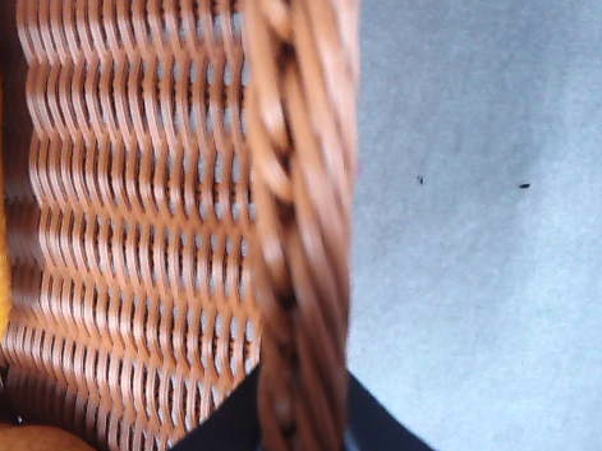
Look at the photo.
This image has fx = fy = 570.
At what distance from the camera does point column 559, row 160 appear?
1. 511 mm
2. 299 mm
2.
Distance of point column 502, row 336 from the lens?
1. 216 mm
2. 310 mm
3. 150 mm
2.
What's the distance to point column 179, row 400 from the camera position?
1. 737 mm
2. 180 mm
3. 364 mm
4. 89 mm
2.
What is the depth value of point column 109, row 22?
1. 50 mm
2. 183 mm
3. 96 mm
2.
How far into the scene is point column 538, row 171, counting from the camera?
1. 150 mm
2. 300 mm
2.
